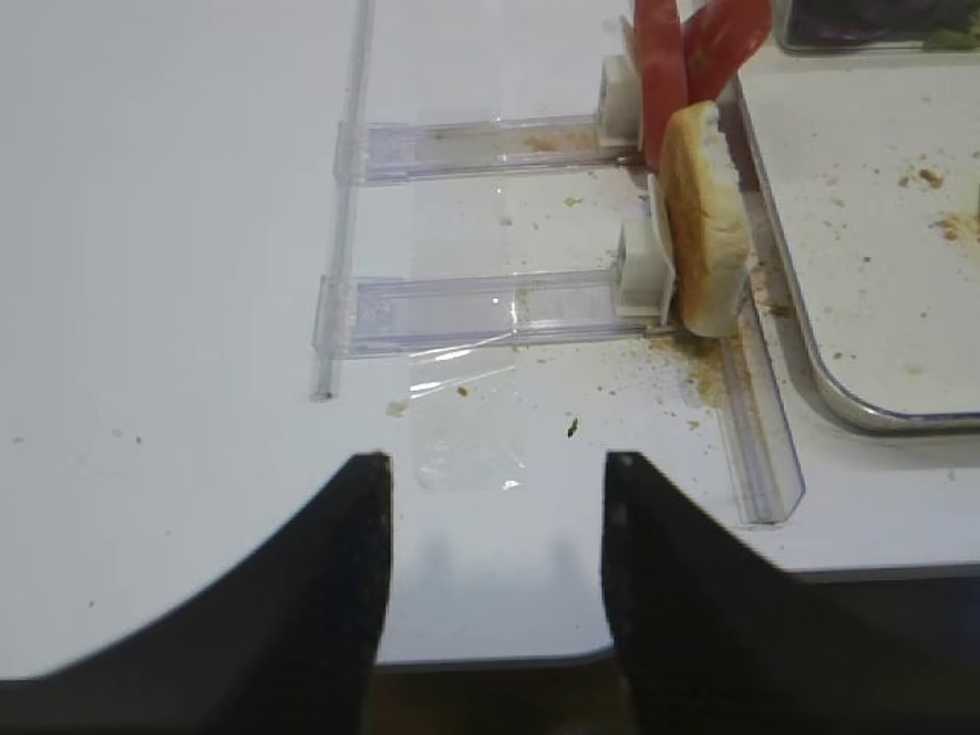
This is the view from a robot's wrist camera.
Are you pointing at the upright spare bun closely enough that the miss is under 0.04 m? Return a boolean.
false

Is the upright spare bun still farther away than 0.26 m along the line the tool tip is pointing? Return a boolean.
false

